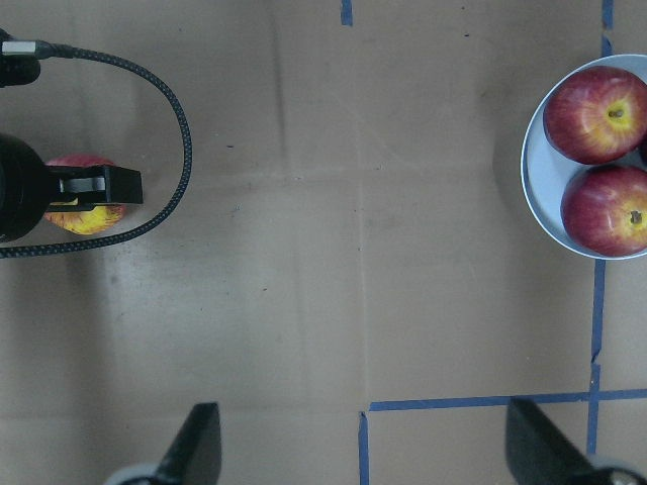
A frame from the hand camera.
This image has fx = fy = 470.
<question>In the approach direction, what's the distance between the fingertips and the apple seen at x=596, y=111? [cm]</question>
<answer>Roughly 22.4 cm</answer>
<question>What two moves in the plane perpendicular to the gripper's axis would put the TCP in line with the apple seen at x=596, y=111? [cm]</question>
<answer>19.9 cm to the right; 13.9 cm up</answer>
